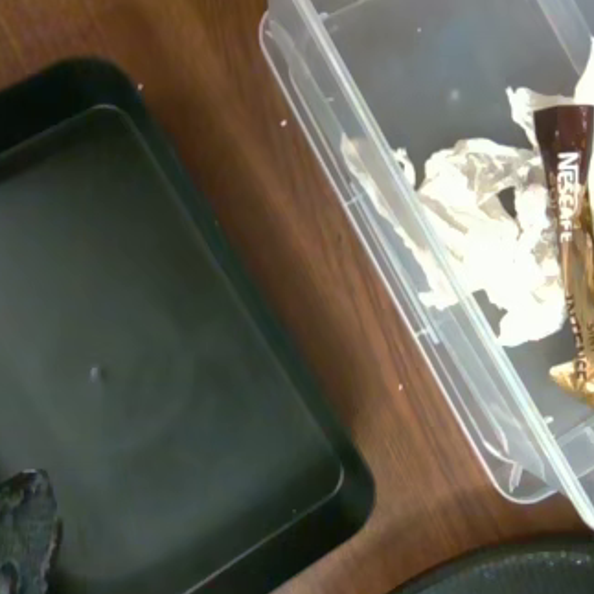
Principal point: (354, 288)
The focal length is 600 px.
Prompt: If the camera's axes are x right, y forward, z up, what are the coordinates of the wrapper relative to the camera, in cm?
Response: (12.2, 33.1, 1.1)

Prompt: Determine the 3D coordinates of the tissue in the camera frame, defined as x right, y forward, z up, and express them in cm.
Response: (6.7, 33.8, 5.2)

